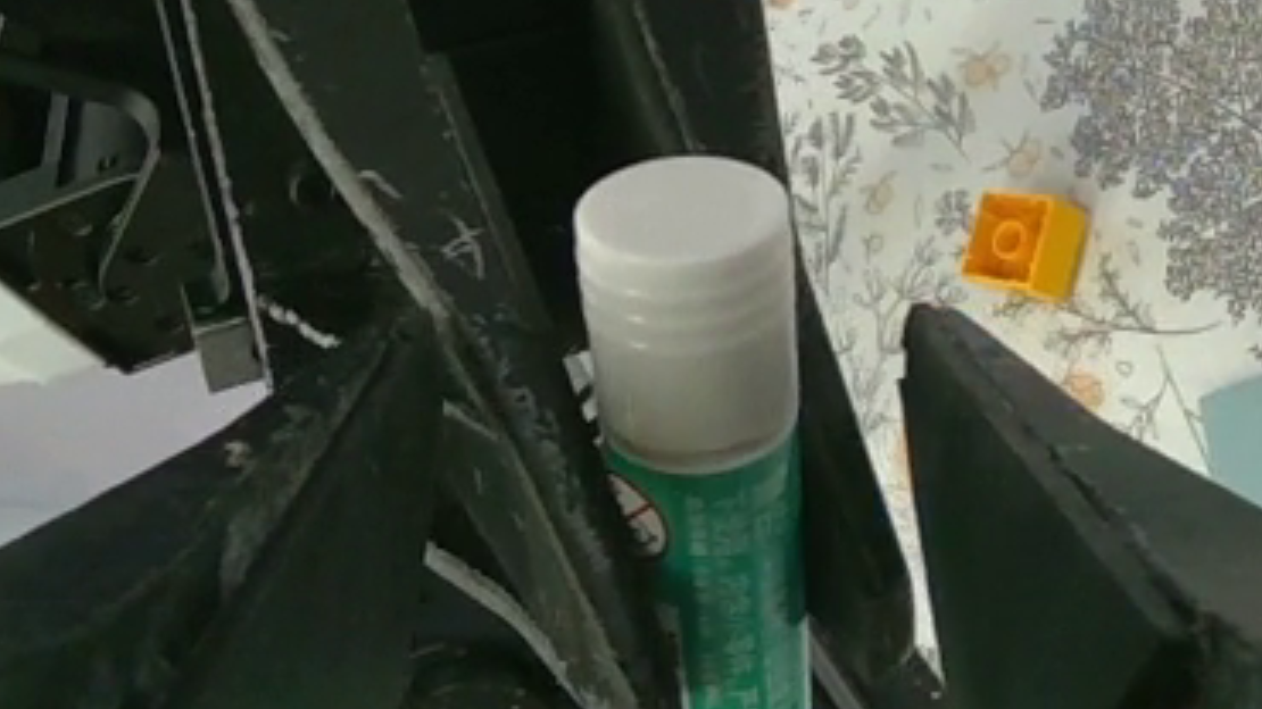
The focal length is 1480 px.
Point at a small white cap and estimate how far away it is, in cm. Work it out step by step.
Pixel: (687, 216)
Endpoints: (683, 158), (691, 461)
Size in the image = sqrt((691 - 683)^2 + (461 - 158)^2) = 303 px
Physical size ≈ 2.9 cm
Distance from the camera = focal length * physical size / size in the image = 1480 * 2.9 / 303 = 14.2 cm
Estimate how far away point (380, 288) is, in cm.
18.7
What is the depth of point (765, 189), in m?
0.140
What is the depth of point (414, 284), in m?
0.153
